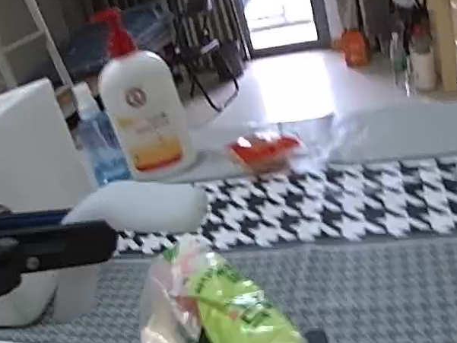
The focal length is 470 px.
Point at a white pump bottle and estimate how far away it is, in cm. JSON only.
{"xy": [147, 116], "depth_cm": 48.4}
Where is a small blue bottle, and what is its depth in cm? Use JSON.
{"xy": [98, 145], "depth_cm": 53.1}
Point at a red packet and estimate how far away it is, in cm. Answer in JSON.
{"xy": [264, 150], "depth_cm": 47.3}
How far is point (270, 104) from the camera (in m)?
2.84
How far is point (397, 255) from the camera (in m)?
0.33
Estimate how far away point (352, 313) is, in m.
0.30
